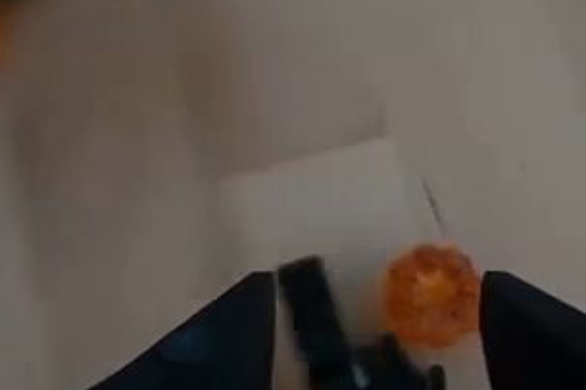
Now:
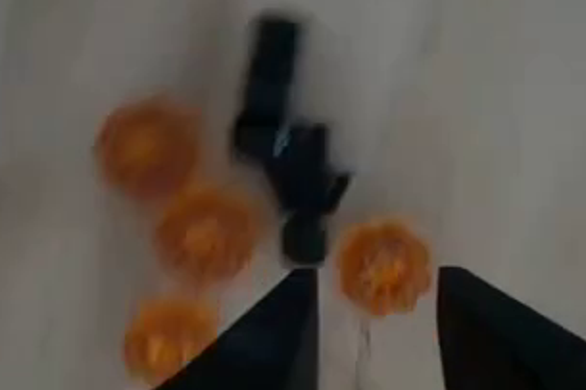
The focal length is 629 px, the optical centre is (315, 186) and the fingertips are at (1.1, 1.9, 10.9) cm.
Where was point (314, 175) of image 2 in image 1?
out of view
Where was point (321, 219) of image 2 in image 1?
out of view
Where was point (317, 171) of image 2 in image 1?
[408, 376]
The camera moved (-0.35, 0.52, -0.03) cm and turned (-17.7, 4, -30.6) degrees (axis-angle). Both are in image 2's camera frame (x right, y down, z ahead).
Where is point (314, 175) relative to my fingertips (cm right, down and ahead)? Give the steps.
Match in image 1: out of view, so can't triangulate
Estimated depth ≈ 14.2 cm
Right of the camera = (x − centre x) × depth ÷ focal length = (314 − 315) × 14.2 ÷ 629 = 0.0 cm
Down from the camera = (y − centre y) × depth ÷ focal length = (175 − 186) × 14.2 ÷ 629 = -0.2 cm
Offset = (right, down, depth) − fingertips = (0.0, -0.2, 14.2) − (1.1, 1.9, 10.9) = (-1.1, -2.1, 3.3) cm
Between the fingers? no
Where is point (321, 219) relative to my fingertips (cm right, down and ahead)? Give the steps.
Match in image 1: out of view, so can't triangulate
Estimated depth ≈ 14.6 cm
Right of the camera = (x − centre x) × depth ÷ focal length = (321 − 315) × 14.6 ÷ 629 = 0.1 cm
Down from the camera = (y − centre y) × depth ÷ focal length = (219 − 186) × 14.6 ÷ 629 = 0.8 cm
Offset = (right, down, depth) − fingertips = (0.1, 0.8, 14.6) − (1.1, 1.9, 10.9) = (-1.0, -1.1, 3.7) cm
Between the fingers? no
